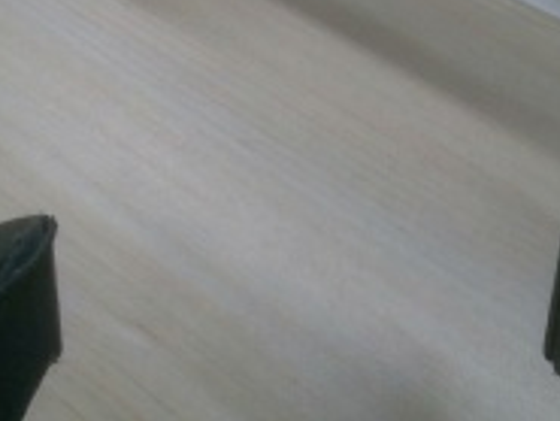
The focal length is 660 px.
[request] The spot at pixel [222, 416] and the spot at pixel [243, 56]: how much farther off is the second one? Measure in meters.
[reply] It's 0.030 m deeper.
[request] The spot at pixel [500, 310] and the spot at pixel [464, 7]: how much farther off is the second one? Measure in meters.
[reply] It's 0.029 m deeper.
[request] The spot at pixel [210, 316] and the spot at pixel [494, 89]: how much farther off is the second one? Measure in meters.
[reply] It's 0.024 m deeper.
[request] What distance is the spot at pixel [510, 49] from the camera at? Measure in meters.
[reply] Roughly 0.166 m from the viewpoint.
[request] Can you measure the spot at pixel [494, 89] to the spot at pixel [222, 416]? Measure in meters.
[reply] About 0.099 m apart.
